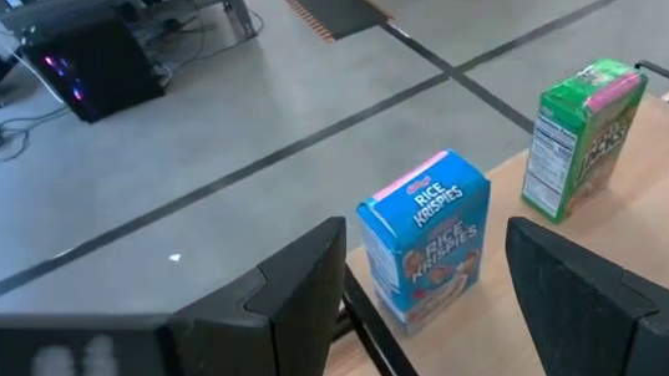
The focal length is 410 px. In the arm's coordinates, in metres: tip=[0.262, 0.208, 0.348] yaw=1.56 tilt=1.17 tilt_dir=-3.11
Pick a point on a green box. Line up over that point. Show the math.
Green box: pixel (581, 137)
Where the gripper would land: below the picture
Offset right in the picture ~ 0.109 m
Offset up in the picture ~ 0.151 m
Picture right, in the arm's axes = (cos(yaw), sin(yaw)) = (cos(1.56), sin(1.56)) = (0.011, 1.000)
Picture up, in the arm's axes = (-sin(yaw), cos(yaw)) = (-1.000, 0.011)
Move = offset right * picture right + offset up * picture up = 0.109 * (0.011, 1.000) + 0.151 * (-1.000, 0.011) = (-0.150, 0.111) m
Goal = tip + move = (0.262, 0.208) + (-0.150, 0.111) = (0.112, 0.319) m
Distance to move = sqrt((-0.150)**2 + 0.111**2) = 0.187 m
Lined up before the move (within 0.02 m)? 0.187 >= 0.02, so no
